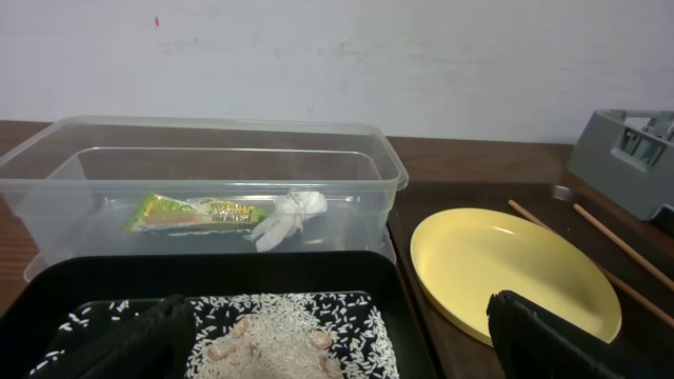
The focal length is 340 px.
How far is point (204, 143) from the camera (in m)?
0.365
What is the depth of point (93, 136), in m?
0.337
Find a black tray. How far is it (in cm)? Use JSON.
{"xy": [87, 279], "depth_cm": 26.1}
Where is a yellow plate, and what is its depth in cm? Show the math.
Location: (486, 253)
Edge pixels: (420, 278), (600, 273)
Span in the image = sqrt((600 - 420)^2 + (278 - 273)^2) = 180 px
Physical span: about 17.4 cm
Distance from the camera = focal length * physical span / span in the image = 340 * 17.4 / 180 = 32.9 cm
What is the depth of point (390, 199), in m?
0.292
